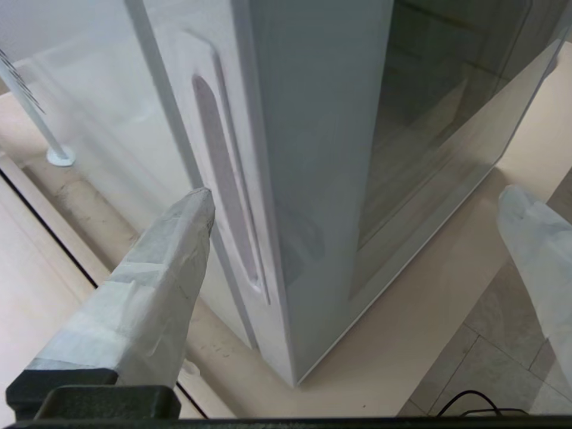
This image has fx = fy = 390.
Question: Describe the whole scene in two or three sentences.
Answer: Two gripper fingers wrapped in pale, wrinkled tape reach toward the corner of a white appliance-like unit with a long recessed grip on its edge and a dark glass panel on one side. The unit stands on a light beige surface, with grey floor tiles and a black cable visible at the lower right.

Question: Which is closer to the camera if you compare the long handle groove @ (222, 179) and the surface at (115, 319)?
Answer: surface at (115, 319)

Question: how far the surface at (115, 319) from the surface at (226, 170)
[cm] Digits only.
Answer: 6.1

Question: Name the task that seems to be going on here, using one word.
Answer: Opening

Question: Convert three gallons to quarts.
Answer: Three gallons is equal to 12 quarts.

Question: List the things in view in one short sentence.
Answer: There are two tape-wrapped gripper fingers, a white unit with a recessed grip and a glass panel, a beige surface, a tiled floor and a black cable.

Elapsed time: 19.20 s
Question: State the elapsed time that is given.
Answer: The elapsed time is 19.20 s.

